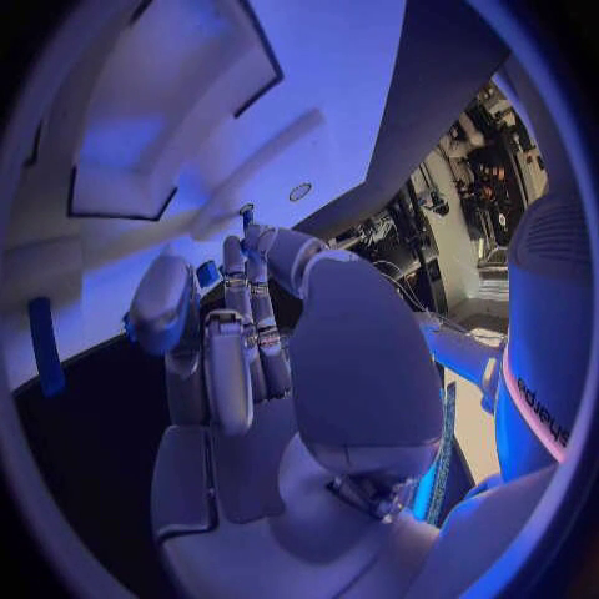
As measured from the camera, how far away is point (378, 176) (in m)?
0.216

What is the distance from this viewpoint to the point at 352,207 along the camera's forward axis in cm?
32.4

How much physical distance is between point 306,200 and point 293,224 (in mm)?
64

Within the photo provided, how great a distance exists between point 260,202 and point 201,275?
0.092m

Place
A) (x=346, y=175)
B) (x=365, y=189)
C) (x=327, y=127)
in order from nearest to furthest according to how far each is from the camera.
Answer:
(x=327, y=127), (x=346, y=175), (x=365, y=189)

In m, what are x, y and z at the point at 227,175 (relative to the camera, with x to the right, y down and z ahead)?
(-0.039, -0.057, 0.082)

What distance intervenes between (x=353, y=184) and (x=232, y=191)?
0.574 feet

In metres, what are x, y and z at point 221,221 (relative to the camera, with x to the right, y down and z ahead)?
(-0.058, -0.049, 0.119)

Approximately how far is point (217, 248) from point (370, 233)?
1393 mm

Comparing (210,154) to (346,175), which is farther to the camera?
(346,175)

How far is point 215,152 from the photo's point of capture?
0.209 feet

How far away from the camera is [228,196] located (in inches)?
3.83

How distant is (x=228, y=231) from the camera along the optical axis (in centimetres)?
13.9

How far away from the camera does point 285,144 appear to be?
82 millimetres

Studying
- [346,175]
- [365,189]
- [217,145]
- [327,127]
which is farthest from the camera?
[365,189]

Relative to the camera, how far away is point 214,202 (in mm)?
96

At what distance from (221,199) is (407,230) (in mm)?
644

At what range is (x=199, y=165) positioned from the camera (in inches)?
2.53

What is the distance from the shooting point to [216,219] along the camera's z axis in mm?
112

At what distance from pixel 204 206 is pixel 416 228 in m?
0.649

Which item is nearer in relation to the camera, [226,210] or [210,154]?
[210,154]

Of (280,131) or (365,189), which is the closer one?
(280,131)

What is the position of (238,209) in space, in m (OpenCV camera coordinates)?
(-0.042, -0.055, 0.116)
